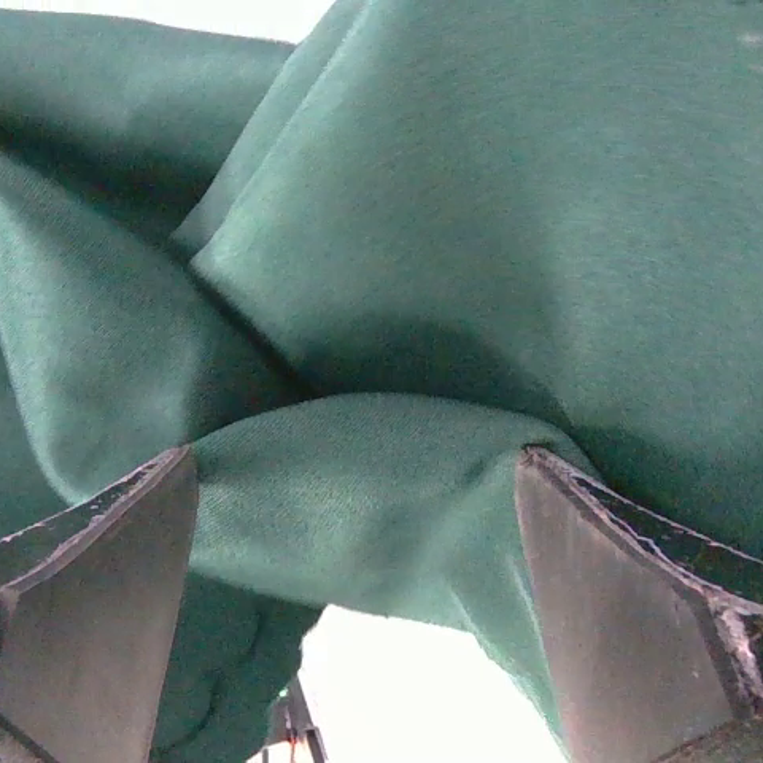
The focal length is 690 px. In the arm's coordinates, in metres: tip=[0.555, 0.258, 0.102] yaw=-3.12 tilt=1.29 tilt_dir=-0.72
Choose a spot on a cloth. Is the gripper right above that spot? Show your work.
Cloth: pixel (625, 234)
Where the gripper would land: (354, 460)
Offset right in the picture ≈ 0.041 m
Offset up in the picture ≈ 0.047 m
Picture right, in the arm's axes = (cos(yaw), sin(yaw)) = (cos(-3.12), sin(-3.12)) = (-1.000, -0.022)
Picture up, in the arm's axes = (-sin(yaw), cos(yaw)) = (0.022, -1.000)
Move = offset right * picture right + offset up * picture up = 0.041 * (-1.000, -0.022) + 0.047 * (0.022, -1.000) = (-0.040, -0.048) m
Goal = tip + move = (0.555, 0.258) + (-0.040, -0.048) = (0.515, 0.210) m
Distance to move = sqrt((-0.040)^2 + (-0.048)^2) = 0.062 m
Lined up (within 0.02 m)? 0.062 >= 0.02, so no
